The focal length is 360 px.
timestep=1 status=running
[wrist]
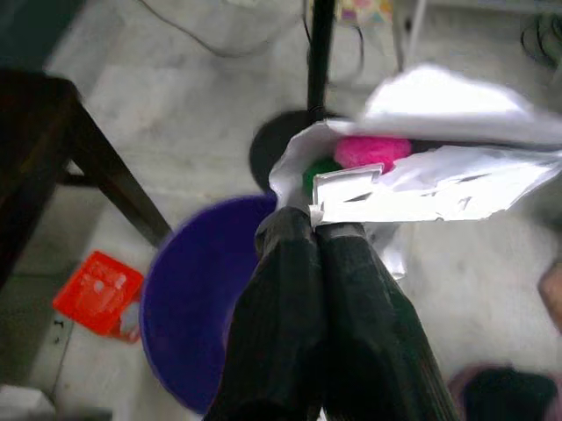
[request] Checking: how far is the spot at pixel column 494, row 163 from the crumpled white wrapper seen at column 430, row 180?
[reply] 0.6 inches
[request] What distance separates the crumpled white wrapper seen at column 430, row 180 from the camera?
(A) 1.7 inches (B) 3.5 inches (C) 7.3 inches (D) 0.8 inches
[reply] (B)
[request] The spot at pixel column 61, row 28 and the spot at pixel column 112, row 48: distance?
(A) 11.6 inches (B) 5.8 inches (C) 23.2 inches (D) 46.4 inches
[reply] (B)
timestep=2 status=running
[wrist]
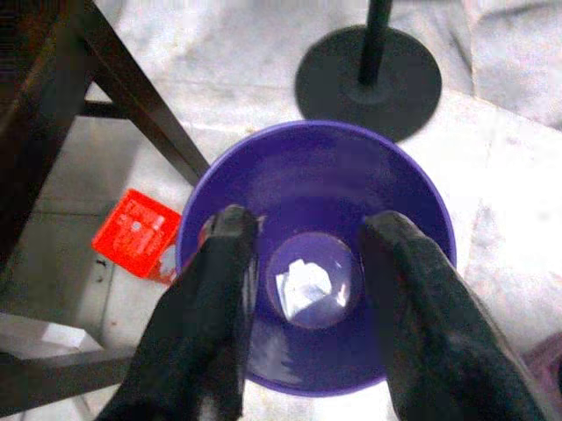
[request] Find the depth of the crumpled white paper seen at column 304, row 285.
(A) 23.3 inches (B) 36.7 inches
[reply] (A)
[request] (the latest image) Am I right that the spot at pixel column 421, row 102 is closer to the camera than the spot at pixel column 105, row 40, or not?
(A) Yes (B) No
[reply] (B)
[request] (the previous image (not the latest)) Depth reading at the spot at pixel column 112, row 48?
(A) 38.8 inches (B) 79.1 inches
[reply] (A)
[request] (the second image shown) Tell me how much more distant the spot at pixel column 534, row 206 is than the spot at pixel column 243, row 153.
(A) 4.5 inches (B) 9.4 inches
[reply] (B)
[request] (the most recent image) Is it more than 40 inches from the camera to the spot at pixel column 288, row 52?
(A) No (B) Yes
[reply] (A)
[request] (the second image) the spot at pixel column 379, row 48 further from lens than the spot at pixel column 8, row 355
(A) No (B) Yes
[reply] (B)
